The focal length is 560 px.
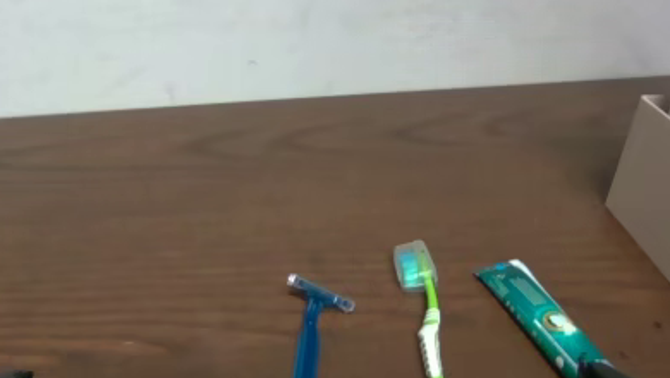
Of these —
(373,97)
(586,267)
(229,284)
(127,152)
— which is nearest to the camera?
(229,284)

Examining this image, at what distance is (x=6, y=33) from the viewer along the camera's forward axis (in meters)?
0.53

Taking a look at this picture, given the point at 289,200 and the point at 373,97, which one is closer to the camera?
the point at 289,200

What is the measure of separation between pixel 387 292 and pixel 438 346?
0.168 ft

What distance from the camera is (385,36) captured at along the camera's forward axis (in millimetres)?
596

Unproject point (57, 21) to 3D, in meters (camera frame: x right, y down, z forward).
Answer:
(-0.274, -0.165, 0.530)

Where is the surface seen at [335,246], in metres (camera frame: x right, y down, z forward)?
(0.000, 0.041, 0.401)

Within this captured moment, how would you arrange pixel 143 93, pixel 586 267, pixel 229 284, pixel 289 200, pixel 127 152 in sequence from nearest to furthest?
1. pixel 229 284
2. pixel 586 267
3. pixel 289 200
4. pixel 127 152
5. pixel 143 93

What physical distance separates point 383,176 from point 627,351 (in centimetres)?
22.6

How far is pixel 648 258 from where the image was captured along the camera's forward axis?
1.302 feet

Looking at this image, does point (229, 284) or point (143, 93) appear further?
point (143, 93)

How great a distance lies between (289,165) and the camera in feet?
1.63

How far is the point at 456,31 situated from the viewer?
1.990 ft

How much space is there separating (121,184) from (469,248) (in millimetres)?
289

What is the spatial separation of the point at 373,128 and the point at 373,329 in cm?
26.9

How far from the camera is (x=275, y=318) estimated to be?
13.36 inches

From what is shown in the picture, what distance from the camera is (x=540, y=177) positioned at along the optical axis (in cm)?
48.6

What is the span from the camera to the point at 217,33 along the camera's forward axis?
0.56 metres

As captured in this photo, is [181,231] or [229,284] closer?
[229,284]

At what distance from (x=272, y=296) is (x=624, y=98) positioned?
18.76 inches

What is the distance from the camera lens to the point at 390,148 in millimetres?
526

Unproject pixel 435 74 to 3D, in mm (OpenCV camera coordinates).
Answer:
(109, -126, 630)

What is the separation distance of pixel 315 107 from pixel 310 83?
0.03 m
